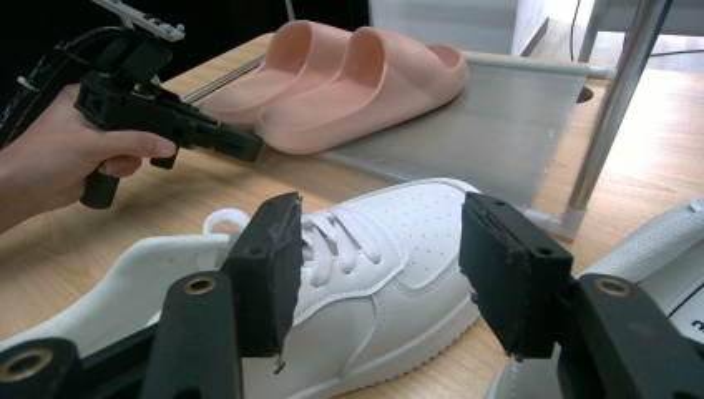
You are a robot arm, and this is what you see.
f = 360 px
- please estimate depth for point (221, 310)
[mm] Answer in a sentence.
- That's 62 mm.
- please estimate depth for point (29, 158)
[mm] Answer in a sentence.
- That's 259 mm.
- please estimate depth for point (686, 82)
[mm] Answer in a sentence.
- That's 368 mm.
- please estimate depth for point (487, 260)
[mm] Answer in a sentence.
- That's 86 mm.
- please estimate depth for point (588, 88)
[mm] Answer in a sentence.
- That's 385 mm.
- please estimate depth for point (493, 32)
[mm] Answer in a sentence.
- That's 1597 mm.
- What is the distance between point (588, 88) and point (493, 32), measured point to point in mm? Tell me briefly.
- 1415 mm
